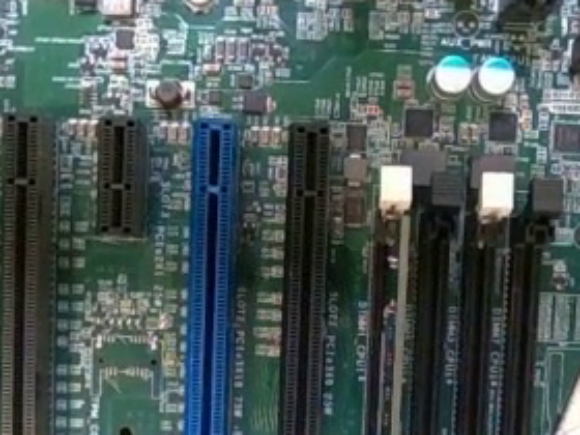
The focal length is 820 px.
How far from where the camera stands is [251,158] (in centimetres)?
18.6

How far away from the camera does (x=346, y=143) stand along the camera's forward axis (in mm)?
185

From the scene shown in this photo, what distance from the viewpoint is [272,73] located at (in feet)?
0.615

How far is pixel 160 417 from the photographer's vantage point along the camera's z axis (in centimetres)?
18.2

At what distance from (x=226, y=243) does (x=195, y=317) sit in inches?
0.69

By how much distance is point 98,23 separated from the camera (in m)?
0.189

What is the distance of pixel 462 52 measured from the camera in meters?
0.186

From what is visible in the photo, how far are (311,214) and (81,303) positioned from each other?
2.19 inches

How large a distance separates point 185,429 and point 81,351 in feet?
0.099

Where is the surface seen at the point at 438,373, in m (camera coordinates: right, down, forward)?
(0.033, 0.035, 0.179)

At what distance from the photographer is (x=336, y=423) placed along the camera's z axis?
7.11 inches

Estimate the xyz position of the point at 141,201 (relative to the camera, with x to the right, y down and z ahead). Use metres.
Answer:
(-0.032, -0.003, 0.180)

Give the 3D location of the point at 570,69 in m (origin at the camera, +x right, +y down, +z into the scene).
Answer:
(0.062, -0.032, 0.185)

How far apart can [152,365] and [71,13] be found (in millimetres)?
80

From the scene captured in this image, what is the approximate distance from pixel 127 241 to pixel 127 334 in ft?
0.069

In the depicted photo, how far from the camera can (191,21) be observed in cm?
18.9

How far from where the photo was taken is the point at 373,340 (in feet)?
0.593

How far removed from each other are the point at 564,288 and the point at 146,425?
100 millimetres
